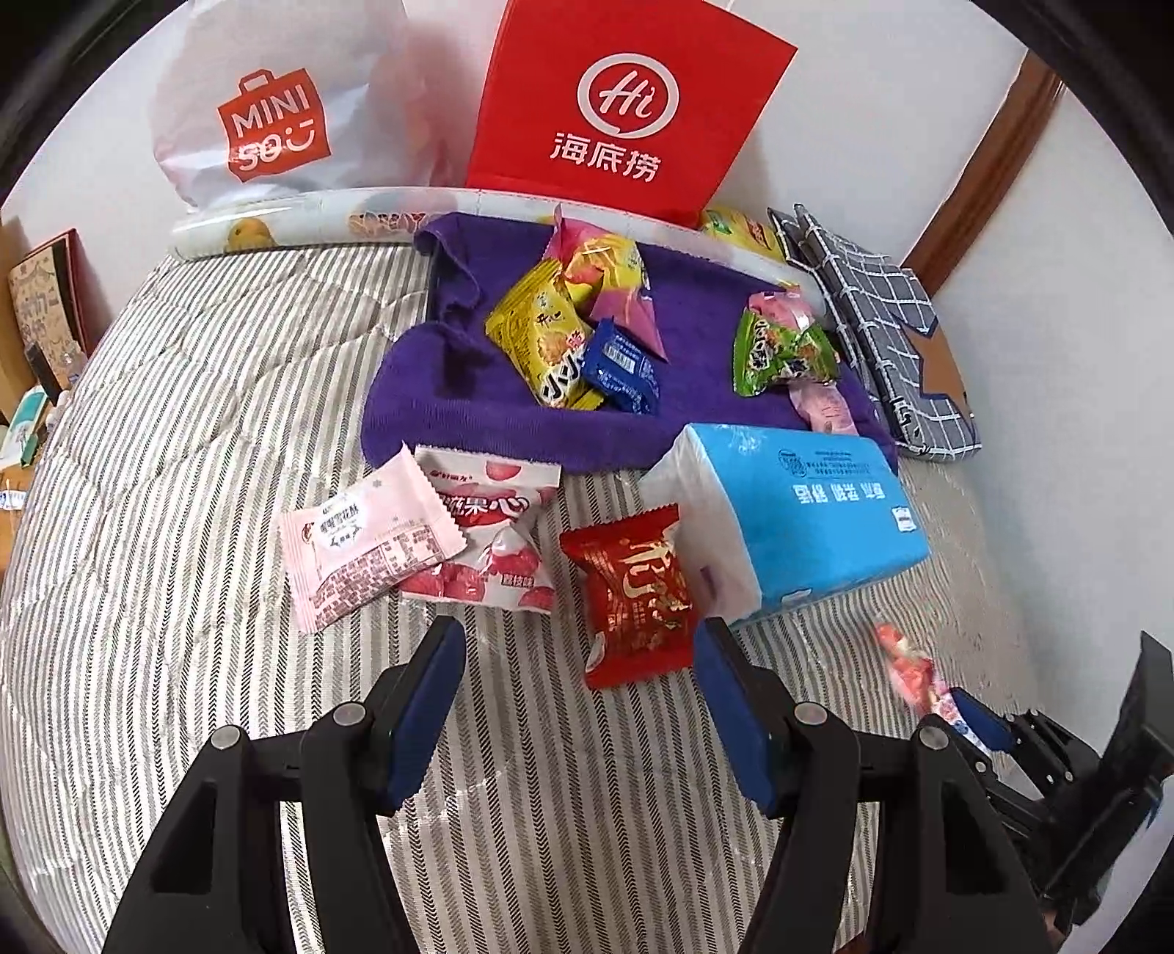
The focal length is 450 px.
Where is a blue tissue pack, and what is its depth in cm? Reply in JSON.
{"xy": [808, 507], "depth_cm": 18.1}
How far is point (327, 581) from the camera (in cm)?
16.5
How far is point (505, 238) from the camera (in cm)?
29.3
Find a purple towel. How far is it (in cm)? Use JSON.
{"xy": [441, 412], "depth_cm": 18.1}
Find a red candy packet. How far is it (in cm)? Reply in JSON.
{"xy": [635, 588], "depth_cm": 17.6}
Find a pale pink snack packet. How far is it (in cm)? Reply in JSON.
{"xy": [367, 544], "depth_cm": 17.4}
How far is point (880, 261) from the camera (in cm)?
45.3
